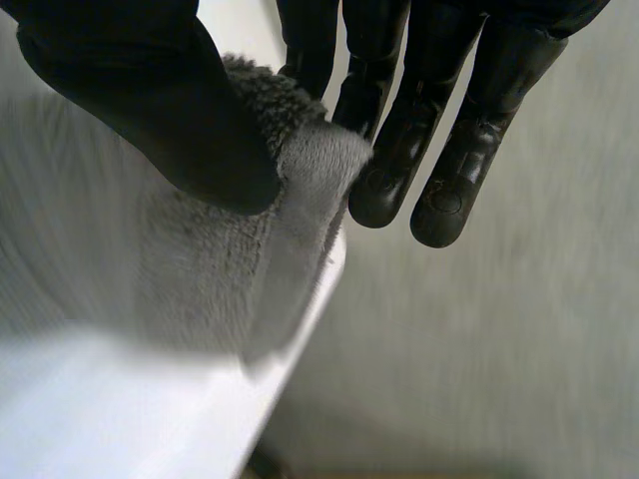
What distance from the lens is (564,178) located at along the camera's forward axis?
0.635 metres

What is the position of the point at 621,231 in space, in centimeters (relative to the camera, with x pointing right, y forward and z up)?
(49.0, 62.4, 0.8)

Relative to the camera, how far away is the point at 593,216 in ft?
2.082

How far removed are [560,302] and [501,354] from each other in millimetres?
157

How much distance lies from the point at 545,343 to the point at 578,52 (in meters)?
0.501

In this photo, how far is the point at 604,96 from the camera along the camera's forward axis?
22.71 inches

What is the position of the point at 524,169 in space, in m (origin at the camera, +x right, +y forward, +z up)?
(0.351, 0.657, 0.113)

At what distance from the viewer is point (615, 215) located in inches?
24.43

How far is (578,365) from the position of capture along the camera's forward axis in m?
0.716

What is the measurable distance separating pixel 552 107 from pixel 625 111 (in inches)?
3.71

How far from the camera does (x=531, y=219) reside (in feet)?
2.225

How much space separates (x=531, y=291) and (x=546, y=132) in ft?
0.935

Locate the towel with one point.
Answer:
(200, 269)

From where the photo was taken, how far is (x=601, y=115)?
1.923 feet

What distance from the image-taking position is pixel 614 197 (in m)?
0.613
